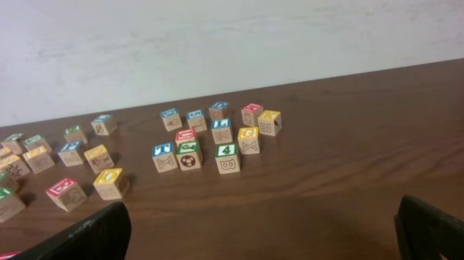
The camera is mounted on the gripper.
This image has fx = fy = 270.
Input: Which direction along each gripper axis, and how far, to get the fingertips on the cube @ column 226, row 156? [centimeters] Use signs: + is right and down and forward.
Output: -4.4, 11.5, 24.1
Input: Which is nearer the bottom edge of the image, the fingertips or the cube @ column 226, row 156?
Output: the fingertips
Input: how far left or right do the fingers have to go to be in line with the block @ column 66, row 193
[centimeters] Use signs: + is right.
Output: -25.1
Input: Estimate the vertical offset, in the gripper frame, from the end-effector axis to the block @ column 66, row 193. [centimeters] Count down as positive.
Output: 14.9
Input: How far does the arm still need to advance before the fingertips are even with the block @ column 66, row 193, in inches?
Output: 7.9
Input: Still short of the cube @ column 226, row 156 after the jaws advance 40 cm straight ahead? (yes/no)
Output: no
